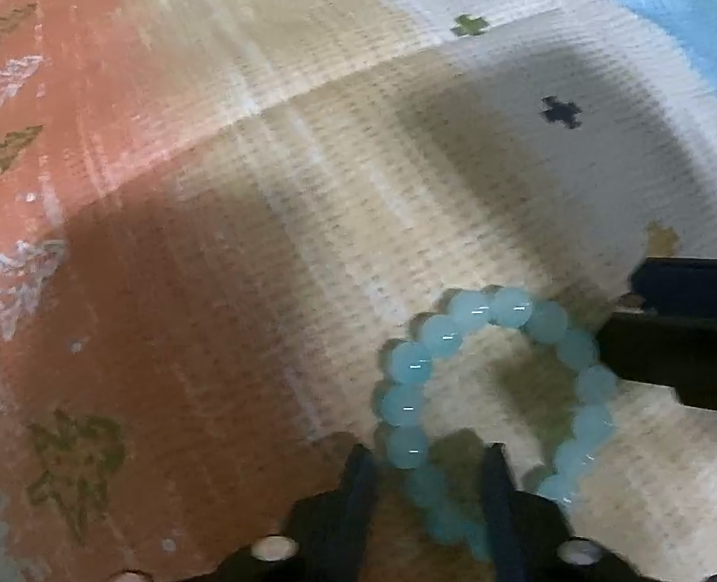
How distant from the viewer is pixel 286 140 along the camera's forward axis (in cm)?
15.5

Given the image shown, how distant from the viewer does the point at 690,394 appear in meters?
0.08

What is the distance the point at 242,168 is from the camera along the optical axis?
0.15 metres

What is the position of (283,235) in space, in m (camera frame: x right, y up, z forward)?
(-0.022, 0.016, 0.141)

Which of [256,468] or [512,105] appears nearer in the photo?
[256,468]

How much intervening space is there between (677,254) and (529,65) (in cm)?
9.0

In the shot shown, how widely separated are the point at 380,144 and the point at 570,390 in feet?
0.31

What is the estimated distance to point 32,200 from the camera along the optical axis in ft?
0.50

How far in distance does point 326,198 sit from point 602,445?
0.352 feet

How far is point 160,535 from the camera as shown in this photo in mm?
111

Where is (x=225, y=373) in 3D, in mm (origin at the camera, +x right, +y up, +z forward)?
(-36, -21, 127)

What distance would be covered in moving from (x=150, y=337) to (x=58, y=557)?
0.07 m

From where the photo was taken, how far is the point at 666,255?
0.446 feet

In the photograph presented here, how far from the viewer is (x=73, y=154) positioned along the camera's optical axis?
158 mm

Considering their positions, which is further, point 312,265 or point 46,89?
point 46,89

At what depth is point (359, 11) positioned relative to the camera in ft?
0.59

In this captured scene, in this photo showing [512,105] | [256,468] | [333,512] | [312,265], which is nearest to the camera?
[333,512]

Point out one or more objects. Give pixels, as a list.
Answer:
- light blue bead bracelet [458,327]
